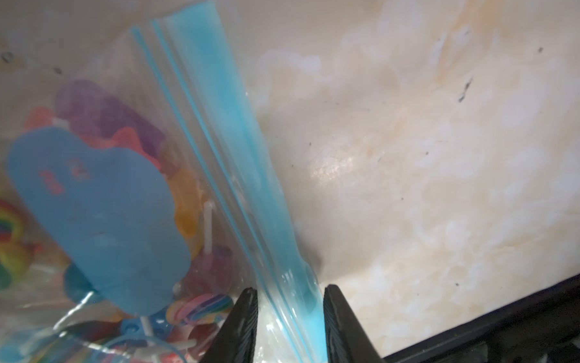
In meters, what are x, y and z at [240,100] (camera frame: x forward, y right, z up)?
(0.073, -0.017, 0.026)

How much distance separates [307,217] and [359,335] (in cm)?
4.1

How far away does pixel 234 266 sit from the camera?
0.093 metres

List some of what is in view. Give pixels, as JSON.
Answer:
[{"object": "candies", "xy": [100, 206]}]

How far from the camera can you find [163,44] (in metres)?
0.064

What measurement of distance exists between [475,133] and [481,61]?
0.084 feet

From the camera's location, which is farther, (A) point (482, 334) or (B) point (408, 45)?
(A) point (482, 334)

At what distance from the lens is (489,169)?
0.320ft

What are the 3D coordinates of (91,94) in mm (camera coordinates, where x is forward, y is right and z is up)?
(65, -61, 25)

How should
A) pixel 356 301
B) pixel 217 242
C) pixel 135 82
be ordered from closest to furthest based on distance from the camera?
1. pixel 135 82
2. pixel 217 242
3. pixel 356 301

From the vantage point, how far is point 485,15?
75 mm

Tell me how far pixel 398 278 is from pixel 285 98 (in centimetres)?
10.0

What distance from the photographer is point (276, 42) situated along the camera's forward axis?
2.71 inches

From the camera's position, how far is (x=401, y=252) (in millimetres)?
107

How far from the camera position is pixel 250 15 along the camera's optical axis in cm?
6.5

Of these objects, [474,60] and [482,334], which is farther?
[482,334]

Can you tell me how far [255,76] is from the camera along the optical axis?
0.234ft

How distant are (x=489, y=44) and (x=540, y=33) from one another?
2.1cm
